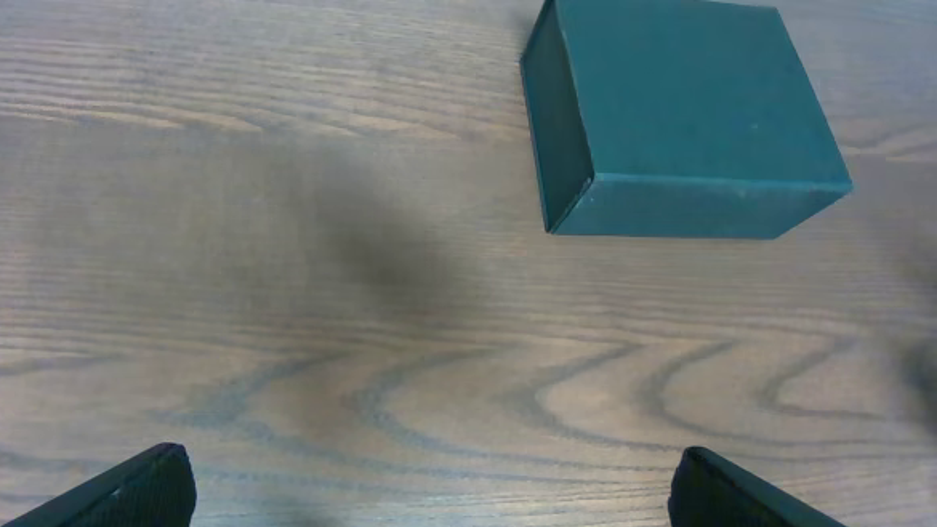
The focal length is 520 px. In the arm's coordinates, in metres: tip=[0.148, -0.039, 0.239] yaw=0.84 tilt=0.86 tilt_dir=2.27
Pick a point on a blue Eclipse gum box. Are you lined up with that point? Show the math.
Blue Eclipse gum box: at (686, 146)
Going straight down, the gripper lands at: (359, 495)
Offset right in the picture ≈ 0.206 m
Offset up in the picture ≈ 0.226 m
Picture right, in the arm's axes = (cos(yaw), sin(yaw)) = (cos(0.84), sin(0.84)) = (0.667, 0.745)
Picture up, in the arm's axes = (-sin(yaw), cos(yaw)) = (-0.745, 0.667)
Move = offset right × picture right + offset up × picture up = 0.206 × (0.667, 0.745) + 0.226 × (-0.745, 0.667) = (-0.031, 0.304) m
Goal = tip + move = (0.148, -0.039) + (-0.031, 0.304) = (0.117, 0.265) m
Length of the move = √((-0.031)² + 0.304²) = 0.306 m
Lined up (within 0.02 m)? 0.306 ≥ 0.02, so no
